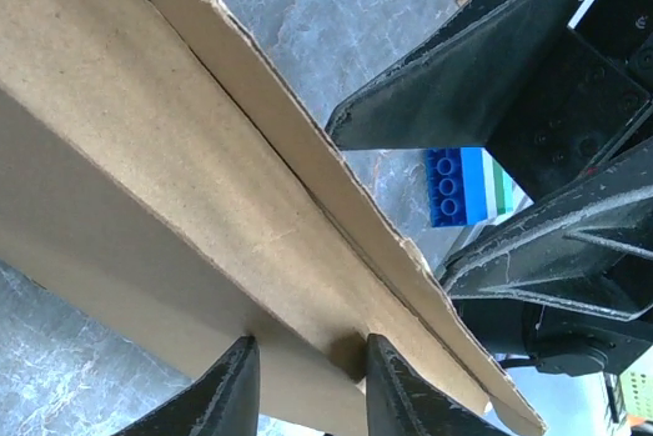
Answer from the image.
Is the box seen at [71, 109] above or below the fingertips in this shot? above
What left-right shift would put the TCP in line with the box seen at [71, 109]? 39mm left
